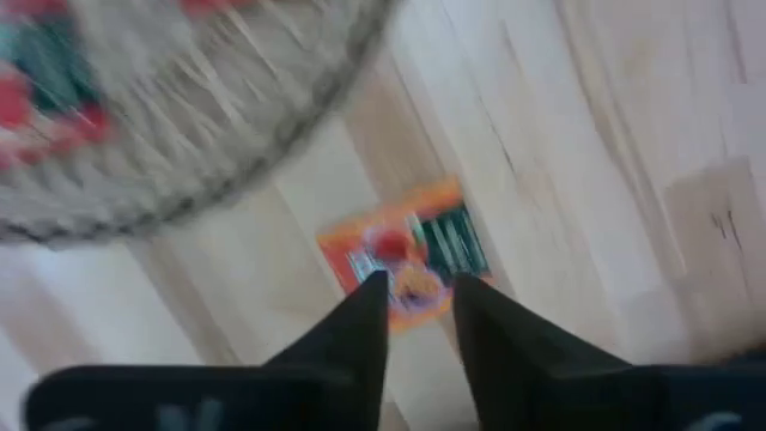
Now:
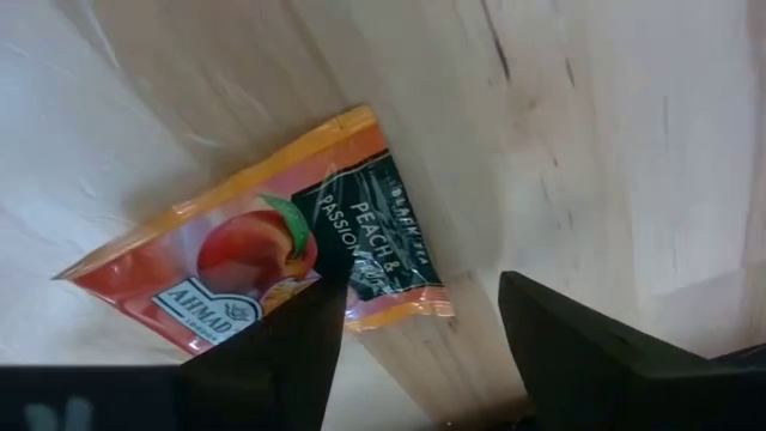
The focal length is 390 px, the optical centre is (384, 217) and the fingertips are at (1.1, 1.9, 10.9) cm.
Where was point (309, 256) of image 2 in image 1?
[423, 252]
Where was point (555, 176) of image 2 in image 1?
[541, 217]
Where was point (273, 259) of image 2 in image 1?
[405, 247]
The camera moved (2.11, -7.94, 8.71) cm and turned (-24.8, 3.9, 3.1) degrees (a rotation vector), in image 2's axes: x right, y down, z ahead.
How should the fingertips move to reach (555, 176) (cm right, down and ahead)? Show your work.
Match in image 1: (541, 217)
Lens distortion: small
Corrected for the turn = (541, 217) rotated by (24.8, -3.9, -3.1) degrees = (520, 30)
Parallax in y = 30 − 176 = -146 px
Pixels from centre = 30 − 217 = -187 px
Depth = (focal length × move down − pixels from centre × move ahead) / parallax = (390 × (-7.94) − (-187) × 8.71) / (-146) = (-3096.6 − (-1628.77)) / (-146) = -1467.83 / (-146) = 10.1 cm
Right of the camera = (x − centre x) × depth / focal length = (555 − 384) × 10.1 / 390 = 4.4 cm
Down from the camera = (y − centre y) × depth / focal length = (176 − 217) × 10.1 / 390 = -1.1 cm
Offset = (right, down, depth) − fingertips = (4.4, -1.1, 10.1) − (1.1, 1.9, 10.9) = (3.3, -3.0, -0.8) cm
Is that point where the fingertips would close? no
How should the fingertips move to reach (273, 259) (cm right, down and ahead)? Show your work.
Match in image 1: (405, 247)
Lens distortion: small
Corrected for the turn = (405, 247) rotated by (24.8, -3.9, -3.1) degrees = (375, 72)
Parallax in y = 72 − 259 = -187 px
Pixels from centre = 72 − 217 = -145 px
Depth = (focal length × move down − pixels from centre × move ahead) / parallax = (390 × (-7.94) − (-145) × 8.71) / (-187) = (-3096.6 − (-1262.95)) / (-187) = -1833.65 / (-187) = 9.8 cm
Right of the camera = (x − centre x) × depth / focal length = (273 − 384) × 9.8 / 390 = -2.8 cm
Down from the camera = (y − centre y) × depth / focal length = (259 − 217) × 9.8 / 390 = 1.1 cm
Offset = (right, down, depth) − fingertips = (-2.8, 1.1, 9.8) − (1.1, 1.9, 10.9) = (-3.9, -0.8, -1.1) cm
Is that point where the fingertips would close? maybe
